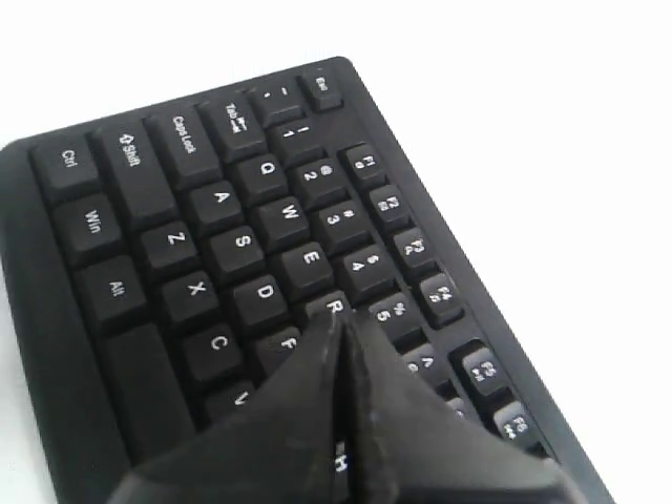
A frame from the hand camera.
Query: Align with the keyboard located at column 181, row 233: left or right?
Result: left
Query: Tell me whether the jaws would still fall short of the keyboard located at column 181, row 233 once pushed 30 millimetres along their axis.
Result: yep
